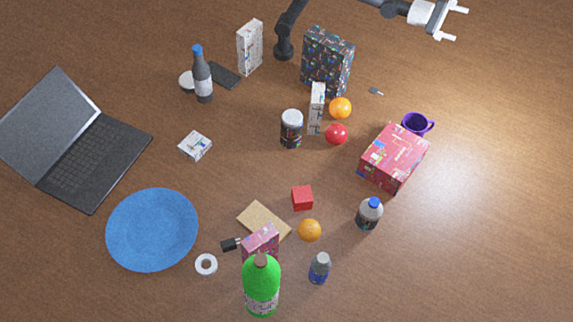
> Distance of the box at (x=315, y=108) from the lens?
(A) 5.5 meters (B) 0.7 meters (C) 2.8 meters (D) 1.4 meters
(D)
> What is the distance between the camera and the block at (x=302, y=198)?
(A) 1.3 meters (B) 0.9 meters (C) 1.9 meters
(A)
> How far does the charger at (x=229, y=244) lie from the point of view of this shot?
(A) 6.2 meters (B) 2.1 meters (C) 1.3 meters (D) 3.6 meters
(C)
> Checking: how far is the point at (x=186, y=242) from my camera right now?
(A) 1.3 meters (B) 2.3 meters
(A)
> Work out how far the point at (x=88, y=36) is from the camera's viewpoint.
(A) 8.1 meters (B) 1.7 meters (C) 4.9 meters (D) 2.9 meters
(B)
> Give me the depth of the point at (x=149, y=234).
(A) 2.6 meters (B) 5.4 meters (C) 1.3 meters
(C)
> Distance, the charger at (x=229, y=244) to the point at (x=346, y=136)?
(A) 1.8 meters (B) 1.2 meters (C) 0.8 meters (D) 0.5 meters
(D)
